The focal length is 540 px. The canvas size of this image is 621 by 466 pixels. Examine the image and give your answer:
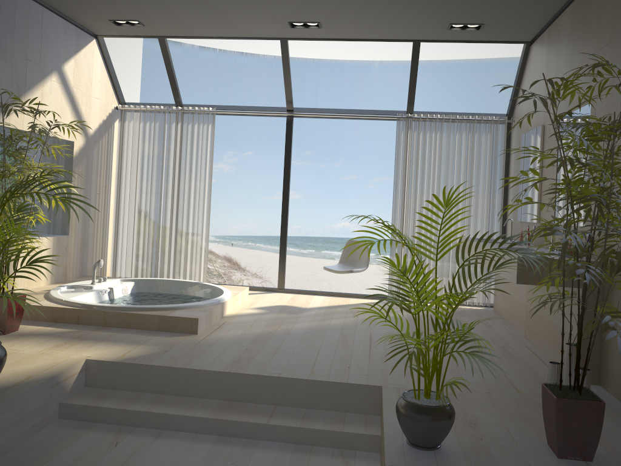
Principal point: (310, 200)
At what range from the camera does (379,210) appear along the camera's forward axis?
16284 millimetres

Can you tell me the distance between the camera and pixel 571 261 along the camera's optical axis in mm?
2187

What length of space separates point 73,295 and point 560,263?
13.3 feet

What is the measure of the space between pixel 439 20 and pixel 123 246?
4.28 metres

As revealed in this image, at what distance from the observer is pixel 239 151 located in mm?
16212

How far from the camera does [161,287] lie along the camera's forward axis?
572 cm

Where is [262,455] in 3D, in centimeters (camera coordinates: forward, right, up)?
(275, -24, -131)

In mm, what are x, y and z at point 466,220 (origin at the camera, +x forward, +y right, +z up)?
(5917, 1714, -218)

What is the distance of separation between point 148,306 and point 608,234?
3299 millimetres

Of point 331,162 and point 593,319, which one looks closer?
point 593,319

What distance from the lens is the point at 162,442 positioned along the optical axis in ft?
9.33

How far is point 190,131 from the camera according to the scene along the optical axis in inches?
248

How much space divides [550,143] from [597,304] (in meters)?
2.56

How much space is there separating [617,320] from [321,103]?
13.9 m

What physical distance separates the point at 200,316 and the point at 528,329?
269cm

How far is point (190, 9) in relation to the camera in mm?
4893

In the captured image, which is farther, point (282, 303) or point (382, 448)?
point (282, 303)

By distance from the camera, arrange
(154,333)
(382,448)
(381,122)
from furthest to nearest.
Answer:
(381,122), (154,333), (382,448)

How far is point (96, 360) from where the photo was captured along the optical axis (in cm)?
334

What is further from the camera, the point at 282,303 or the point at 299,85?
the point at 299,85

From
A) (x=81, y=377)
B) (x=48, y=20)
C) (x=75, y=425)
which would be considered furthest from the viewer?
(x=48, y=20)

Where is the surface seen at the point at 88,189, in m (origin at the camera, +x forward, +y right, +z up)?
(5.87, -2.42, 0.12)

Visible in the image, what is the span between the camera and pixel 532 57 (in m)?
5.23
